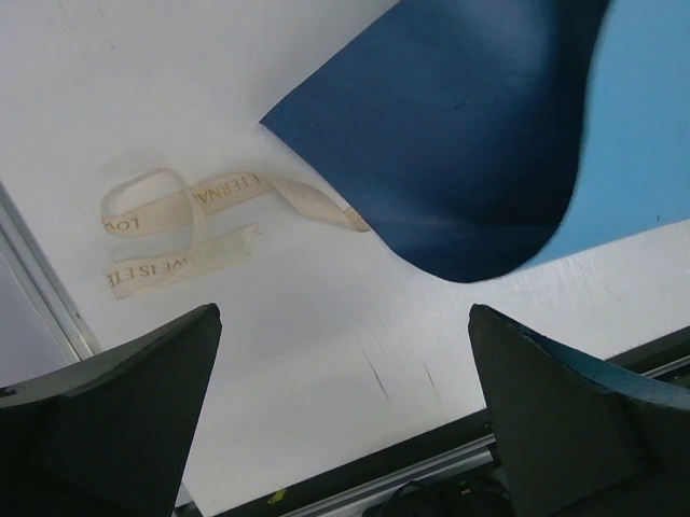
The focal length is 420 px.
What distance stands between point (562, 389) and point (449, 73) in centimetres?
27.5

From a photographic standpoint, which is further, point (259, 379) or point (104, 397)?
point (259, 379)

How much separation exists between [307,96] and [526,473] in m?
0.284

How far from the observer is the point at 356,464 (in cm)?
38.1

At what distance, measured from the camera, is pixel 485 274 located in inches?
10.86

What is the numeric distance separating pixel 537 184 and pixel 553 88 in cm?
6.8

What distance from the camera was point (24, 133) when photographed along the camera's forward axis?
1.110ft

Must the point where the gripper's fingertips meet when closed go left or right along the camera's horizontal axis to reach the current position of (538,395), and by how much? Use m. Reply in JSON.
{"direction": "right", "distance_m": 0.044}

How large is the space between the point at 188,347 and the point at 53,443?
0.179 feet

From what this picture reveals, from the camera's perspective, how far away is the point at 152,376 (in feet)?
0.324

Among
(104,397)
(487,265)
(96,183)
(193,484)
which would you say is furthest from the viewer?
(193,484)

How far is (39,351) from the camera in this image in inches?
14.69

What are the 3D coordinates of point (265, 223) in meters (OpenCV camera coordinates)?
(-0.066, -0.034, 0.342)

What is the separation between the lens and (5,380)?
376 millimetres

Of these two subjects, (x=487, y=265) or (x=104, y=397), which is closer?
(x=104, y=397)

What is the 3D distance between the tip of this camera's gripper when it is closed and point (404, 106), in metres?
0.213

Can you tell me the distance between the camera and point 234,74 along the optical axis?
1.055ft

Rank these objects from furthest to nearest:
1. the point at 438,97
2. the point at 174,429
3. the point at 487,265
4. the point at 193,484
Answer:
the point at 193,484
the point at 438,97
the point at 487,265
the point at 174,429

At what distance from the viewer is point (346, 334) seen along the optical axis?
0.355 metres

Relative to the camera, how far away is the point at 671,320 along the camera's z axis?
1.106 feet

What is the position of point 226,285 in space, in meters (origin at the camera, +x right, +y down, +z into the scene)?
(-0.101, 0.017, 0.353)

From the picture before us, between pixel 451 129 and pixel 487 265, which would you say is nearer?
pixel 487 265

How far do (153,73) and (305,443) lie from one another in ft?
1.091

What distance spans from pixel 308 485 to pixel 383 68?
0.361 metres

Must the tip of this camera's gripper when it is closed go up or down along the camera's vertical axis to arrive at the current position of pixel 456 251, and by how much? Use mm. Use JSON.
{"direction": "up", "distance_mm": 27}

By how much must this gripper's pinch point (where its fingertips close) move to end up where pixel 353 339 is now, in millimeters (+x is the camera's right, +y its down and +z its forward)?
(6, 45, 207)

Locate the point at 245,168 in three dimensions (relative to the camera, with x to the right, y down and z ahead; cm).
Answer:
(-8.1, -7.7, 33.5)
